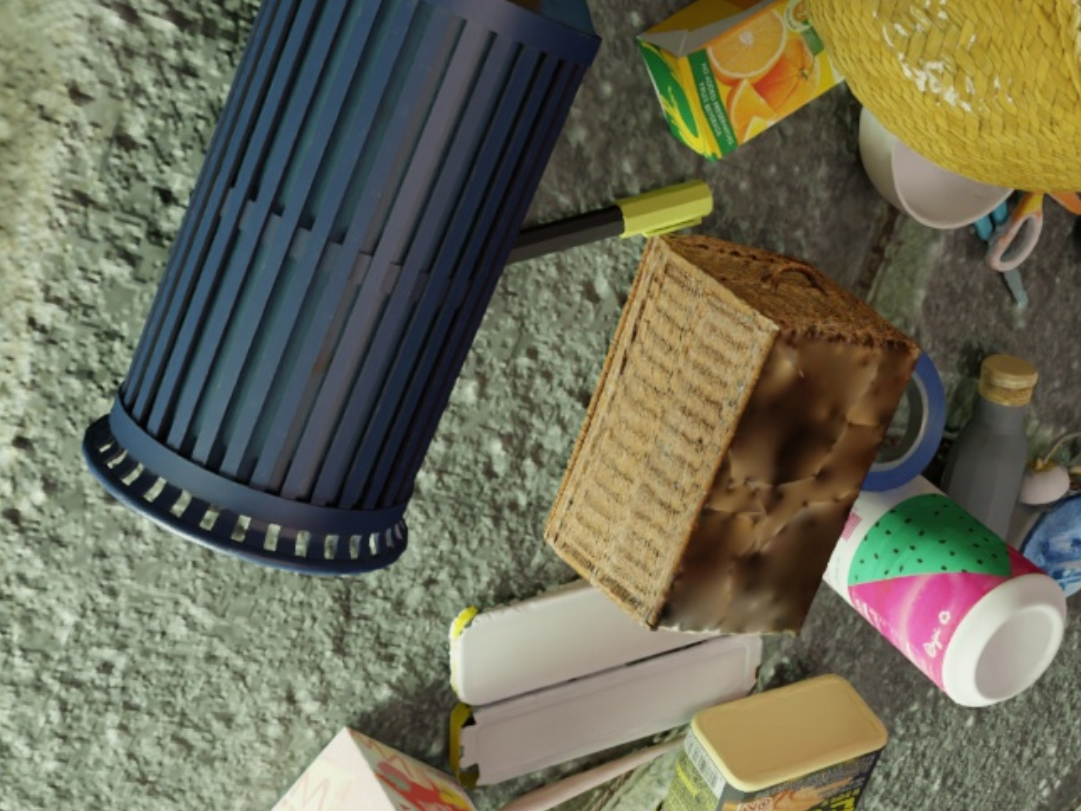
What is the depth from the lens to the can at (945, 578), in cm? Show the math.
Edge pixels: (850, 512), (1047, 668)
Actual size across the line of sight ≈ 14.9 cm
Apparent size = √((1047 - 850)² + (668 - 512)²) = 251 px
Focal length ≈ 1540 px
Distance from the camera = focal length · actual size / apparent size = 1540 · 14.9 / 251 = 91.4 cm
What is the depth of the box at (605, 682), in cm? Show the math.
Edge pixels: (449, 717), (761, 637)
Actual size across the line of sight ≈ 19.1 cm
Apparent size = √((761 - 449)² + (717 - 637)²) = 322 px
Distance from the camera = focal length · actual size / apparent size = 1540 · 19.1 / 322 = 91.3 cm
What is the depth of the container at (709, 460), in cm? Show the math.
Edge pixels: (796, 259), (663, 628)
Actual size across the line of sight ≈ 20.8 cm
Apparent size = √((796 - 663)² + (628 - 259)²) = 392 px
Distance from the camera = focal length · actual size / apparent size = 1540 · 20.8 / 392 = 81.7 cm
